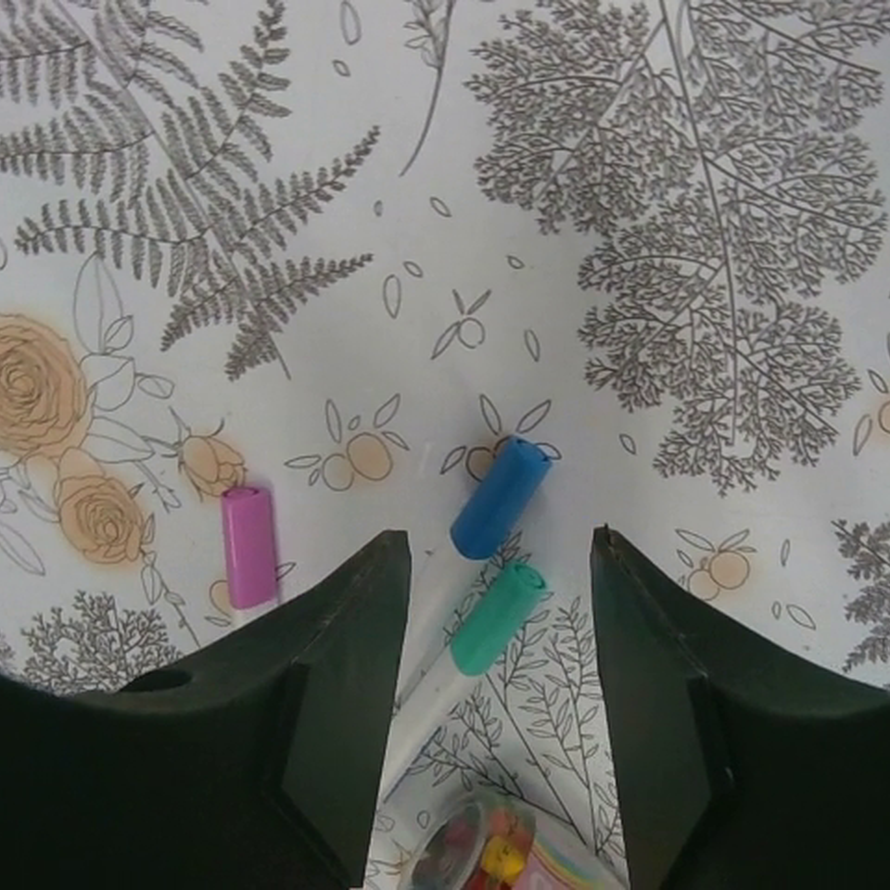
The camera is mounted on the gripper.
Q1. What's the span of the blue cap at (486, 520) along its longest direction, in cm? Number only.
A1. 3.2

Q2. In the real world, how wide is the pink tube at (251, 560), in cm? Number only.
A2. 1.2

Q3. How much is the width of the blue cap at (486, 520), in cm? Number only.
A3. 1.2

